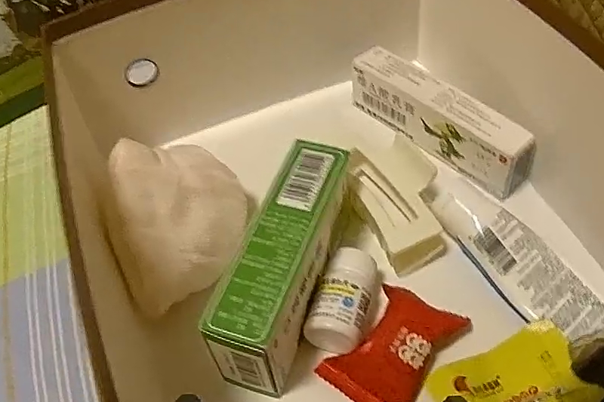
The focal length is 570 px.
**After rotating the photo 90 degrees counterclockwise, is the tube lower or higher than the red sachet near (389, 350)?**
higher

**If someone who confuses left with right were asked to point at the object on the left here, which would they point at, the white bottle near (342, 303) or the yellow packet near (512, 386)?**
the yellow packet

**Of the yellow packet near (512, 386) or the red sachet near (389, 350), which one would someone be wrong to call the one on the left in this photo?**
the yellow packet

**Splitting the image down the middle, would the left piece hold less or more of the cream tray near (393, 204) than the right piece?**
less

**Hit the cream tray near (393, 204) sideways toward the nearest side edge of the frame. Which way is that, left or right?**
right

